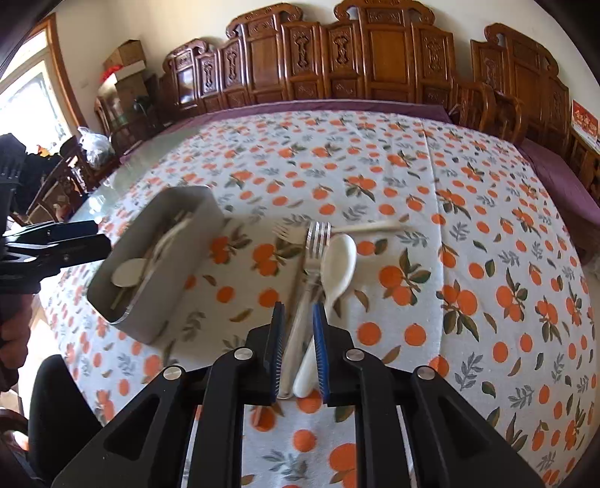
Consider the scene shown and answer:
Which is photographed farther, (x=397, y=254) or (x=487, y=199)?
(x=487, y=199)

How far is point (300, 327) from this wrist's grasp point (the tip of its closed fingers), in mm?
75

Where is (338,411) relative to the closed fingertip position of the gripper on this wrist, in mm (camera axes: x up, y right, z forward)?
(-86, 29, 18)

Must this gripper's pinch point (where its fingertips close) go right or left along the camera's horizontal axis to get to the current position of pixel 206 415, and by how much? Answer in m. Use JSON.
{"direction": "left", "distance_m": 0.026}

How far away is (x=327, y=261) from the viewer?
225 mm

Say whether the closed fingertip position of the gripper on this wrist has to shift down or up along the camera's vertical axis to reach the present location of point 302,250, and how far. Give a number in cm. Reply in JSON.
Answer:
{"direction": "up", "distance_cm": 3.9}

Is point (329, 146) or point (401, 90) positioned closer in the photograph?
point (329, 146)

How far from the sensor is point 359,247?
0.799 feet

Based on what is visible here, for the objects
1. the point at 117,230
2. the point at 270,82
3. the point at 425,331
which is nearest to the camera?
the point at 425,331

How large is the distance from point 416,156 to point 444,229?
0.604 ft

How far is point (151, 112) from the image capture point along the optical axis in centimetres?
131.8

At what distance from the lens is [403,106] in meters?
0.83

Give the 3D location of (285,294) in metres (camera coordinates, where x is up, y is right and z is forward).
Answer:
(-0.040, -0.012, 0.224)

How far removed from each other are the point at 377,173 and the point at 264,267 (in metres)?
0.23

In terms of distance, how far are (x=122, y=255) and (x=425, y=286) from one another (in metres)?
0.38

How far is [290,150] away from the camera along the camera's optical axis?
0.42m

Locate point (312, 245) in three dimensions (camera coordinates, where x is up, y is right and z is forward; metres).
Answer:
(0.009, 0.016, 0.254)

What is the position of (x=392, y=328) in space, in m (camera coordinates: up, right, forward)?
(-0.065, 0.082, 0.182)

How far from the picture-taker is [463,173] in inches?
12.01

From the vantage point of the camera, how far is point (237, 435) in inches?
1.76

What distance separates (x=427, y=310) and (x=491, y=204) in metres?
0.22

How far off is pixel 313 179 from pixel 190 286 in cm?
23.1

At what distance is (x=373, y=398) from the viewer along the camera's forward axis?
2.17 inches

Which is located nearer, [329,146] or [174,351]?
[174,351]

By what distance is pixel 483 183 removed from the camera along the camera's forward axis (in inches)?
11.17

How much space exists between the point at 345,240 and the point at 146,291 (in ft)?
0.68

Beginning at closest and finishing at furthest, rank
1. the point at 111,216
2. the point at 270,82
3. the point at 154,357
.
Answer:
the point at 154,357 → the point at 111,216 → the point at 270,82
